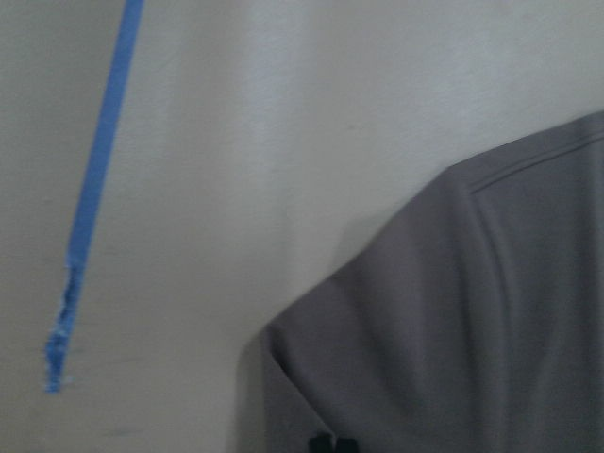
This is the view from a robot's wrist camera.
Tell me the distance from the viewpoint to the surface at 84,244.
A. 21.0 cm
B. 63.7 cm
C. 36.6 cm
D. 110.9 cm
A. 21.0 cm
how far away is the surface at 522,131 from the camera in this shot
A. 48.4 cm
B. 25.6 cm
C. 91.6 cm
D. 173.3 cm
B. 25.6 cm
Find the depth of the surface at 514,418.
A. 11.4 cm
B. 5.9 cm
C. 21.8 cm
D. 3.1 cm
C. 21.8 cm
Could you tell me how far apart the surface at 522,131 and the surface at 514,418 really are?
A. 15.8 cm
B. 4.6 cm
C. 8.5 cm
A. 15.8 cm
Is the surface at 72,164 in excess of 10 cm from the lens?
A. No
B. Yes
B. Yes
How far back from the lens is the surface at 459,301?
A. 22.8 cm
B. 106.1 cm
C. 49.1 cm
A. 22.8 cm
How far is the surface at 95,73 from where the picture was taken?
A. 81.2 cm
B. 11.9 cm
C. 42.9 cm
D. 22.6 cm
D. 22.6 cm
